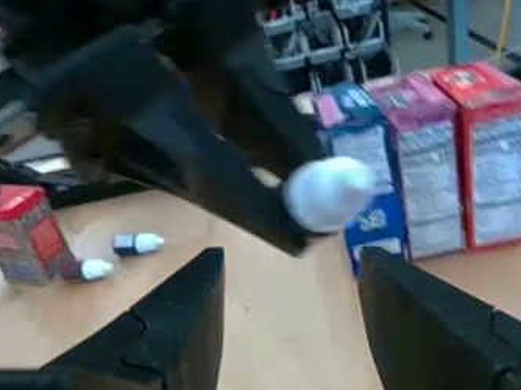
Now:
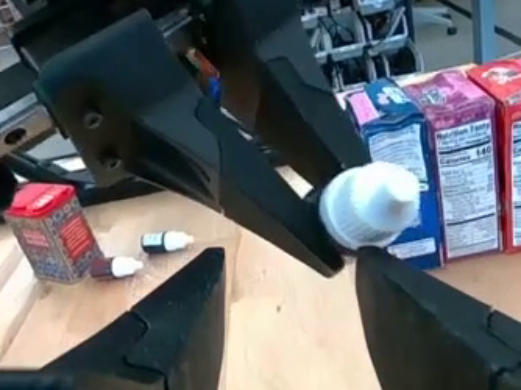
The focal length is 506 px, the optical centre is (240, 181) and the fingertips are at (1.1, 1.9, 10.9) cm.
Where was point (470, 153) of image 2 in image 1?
[432, 155]
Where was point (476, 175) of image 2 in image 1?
[438, 176]
